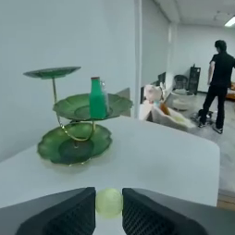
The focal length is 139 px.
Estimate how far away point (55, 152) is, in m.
0.438
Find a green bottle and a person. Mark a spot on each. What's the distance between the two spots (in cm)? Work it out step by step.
Green bottle: pixel (98, 98), depth: about 30.6 cm
Person: pixel (218, 85), depth: about 228.7 cm
Difference in the image plane: about 228.3 cm
Depth difference = 228.7 - 30.6 = 198.1 cm
Distance = sqrt(difference in the image plane^2 + depth difference^2) = sqrt(228.3^2 + 198.1^2) = 302.3 cm
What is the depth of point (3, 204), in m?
0.274
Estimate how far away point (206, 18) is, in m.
3.506
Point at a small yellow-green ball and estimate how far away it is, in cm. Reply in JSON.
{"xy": [108, 204], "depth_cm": 10.7}
